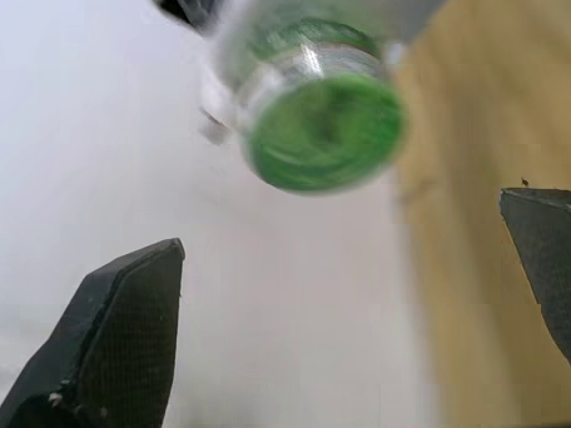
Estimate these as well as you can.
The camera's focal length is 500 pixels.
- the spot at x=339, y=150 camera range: 0.142 metres
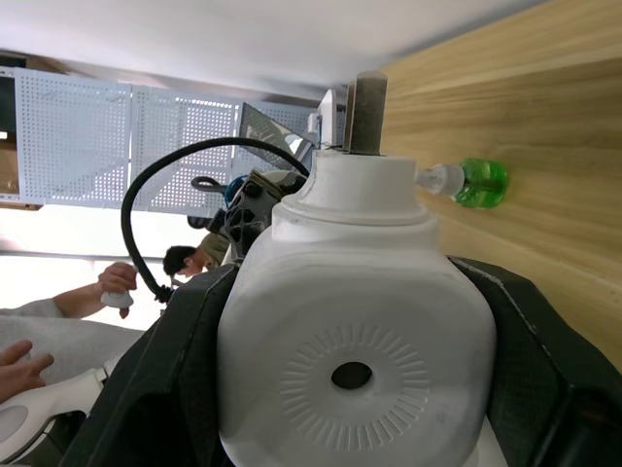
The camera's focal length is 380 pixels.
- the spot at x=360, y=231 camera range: 0.073 metres
